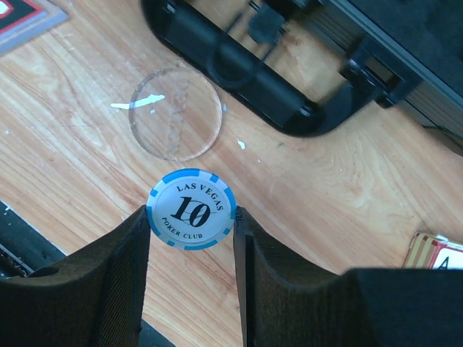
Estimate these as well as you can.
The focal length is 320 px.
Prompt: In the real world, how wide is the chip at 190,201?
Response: 38 millimeters

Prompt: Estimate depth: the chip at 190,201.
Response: 135 millimeters

